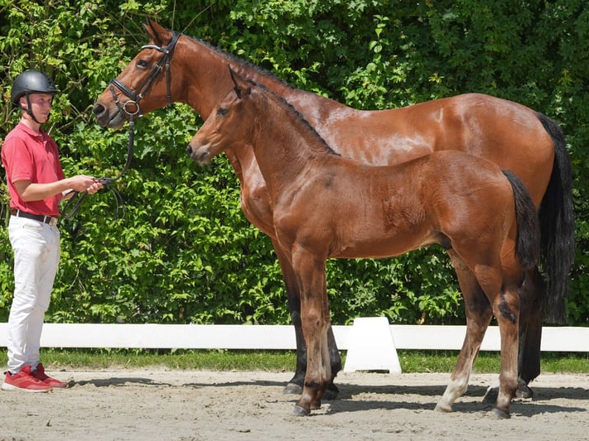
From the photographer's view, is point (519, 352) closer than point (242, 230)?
Yes

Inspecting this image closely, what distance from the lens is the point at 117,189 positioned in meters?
18.4

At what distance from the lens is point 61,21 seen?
59.5 ft

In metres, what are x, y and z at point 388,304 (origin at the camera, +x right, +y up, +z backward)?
(0.93, -0.83, -18.47)

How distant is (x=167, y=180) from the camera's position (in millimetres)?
18411

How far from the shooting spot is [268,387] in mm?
14128

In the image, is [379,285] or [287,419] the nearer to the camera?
[287,419]

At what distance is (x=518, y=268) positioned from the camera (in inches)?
498

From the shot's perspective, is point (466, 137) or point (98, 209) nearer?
point (466, 137)

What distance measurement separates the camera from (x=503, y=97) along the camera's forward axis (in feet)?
57.9

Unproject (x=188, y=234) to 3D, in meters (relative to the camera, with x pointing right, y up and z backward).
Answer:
(-1.04, -0.14, -18.36)

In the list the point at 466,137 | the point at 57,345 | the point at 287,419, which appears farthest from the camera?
the point at 57,345

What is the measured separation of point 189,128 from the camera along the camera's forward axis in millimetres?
17878

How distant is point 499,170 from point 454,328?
18.5 feet

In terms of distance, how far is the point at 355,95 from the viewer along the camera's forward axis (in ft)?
58.5

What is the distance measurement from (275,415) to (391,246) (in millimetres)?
1255

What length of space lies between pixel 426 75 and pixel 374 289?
2114 mm

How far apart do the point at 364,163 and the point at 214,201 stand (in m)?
5.05

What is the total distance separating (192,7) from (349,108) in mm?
4657

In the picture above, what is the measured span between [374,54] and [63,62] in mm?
3020

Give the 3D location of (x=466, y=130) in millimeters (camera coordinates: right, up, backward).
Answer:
(1255, 658, -13619)

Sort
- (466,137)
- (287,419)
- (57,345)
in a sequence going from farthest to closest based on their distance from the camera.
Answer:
1. (57,345)
2. (466,137)
3. (287,419)

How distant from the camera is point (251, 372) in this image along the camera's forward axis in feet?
53.4
